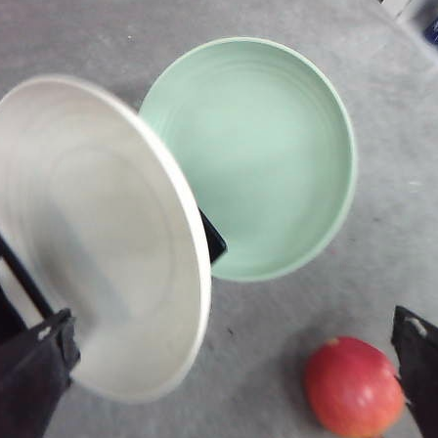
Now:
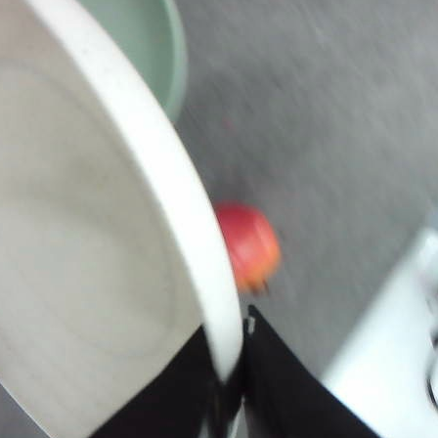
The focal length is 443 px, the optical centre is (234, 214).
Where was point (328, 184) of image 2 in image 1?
hidden
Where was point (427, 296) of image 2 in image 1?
out of view
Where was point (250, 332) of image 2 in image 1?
on the gripper
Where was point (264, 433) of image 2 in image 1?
on the gripper
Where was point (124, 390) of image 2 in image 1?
out of view
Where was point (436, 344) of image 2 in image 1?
out of view
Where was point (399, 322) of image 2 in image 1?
out of view
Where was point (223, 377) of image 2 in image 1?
on the gripper
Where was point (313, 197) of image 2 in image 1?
hidden
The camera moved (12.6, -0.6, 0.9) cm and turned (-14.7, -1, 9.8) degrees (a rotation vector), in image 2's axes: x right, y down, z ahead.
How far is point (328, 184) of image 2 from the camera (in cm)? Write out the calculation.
Same point in image 1: hidden, so can't triangulate
Depth ≈ 50.5 cm
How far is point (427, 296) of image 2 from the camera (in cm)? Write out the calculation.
Same point in image 1: out of view, so can't triangulate
Depth ≈ 50.1 cm
